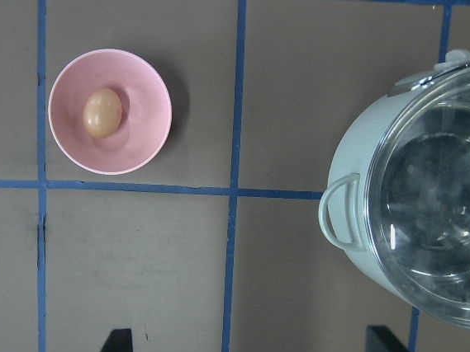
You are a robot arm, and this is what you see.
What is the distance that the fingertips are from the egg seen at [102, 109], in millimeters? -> 348 mm
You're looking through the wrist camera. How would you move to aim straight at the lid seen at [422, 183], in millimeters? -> Right by 216 mm / up by 47 mm
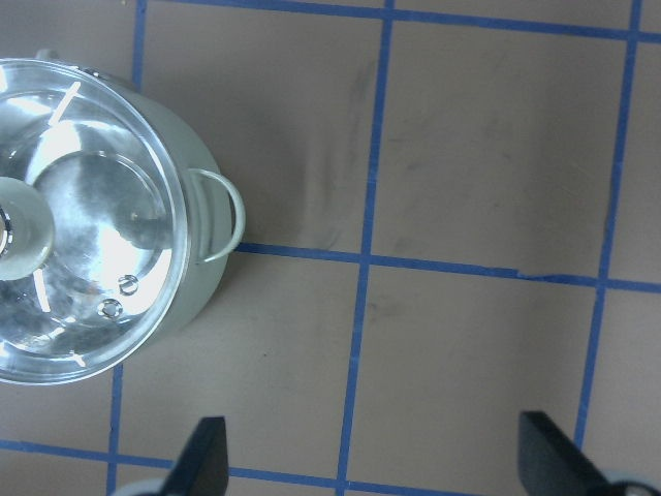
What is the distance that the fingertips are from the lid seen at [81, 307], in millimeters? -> 364 mm
